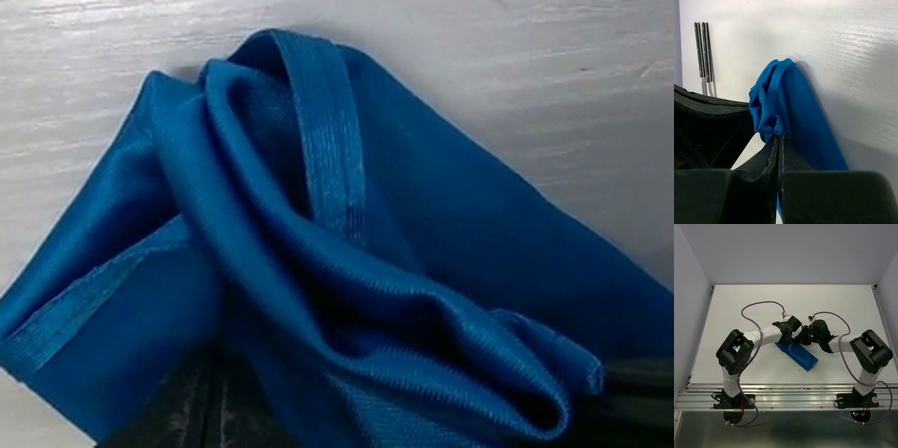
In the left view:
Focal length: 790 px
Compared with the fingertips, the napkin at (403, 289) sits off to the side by 2.9 centimetres right.
